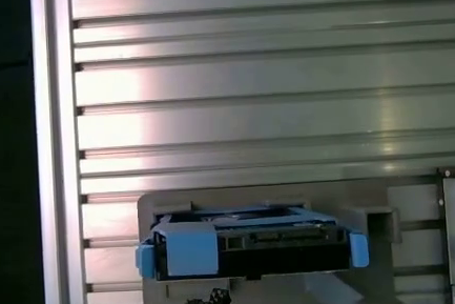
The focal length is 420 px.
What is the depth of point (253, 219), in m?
0.26
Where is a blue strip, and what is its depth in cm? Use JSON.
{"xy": [358, 239], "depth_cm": 20.5}
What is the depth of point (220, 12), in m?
0.37
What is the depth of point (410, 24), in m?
0.37
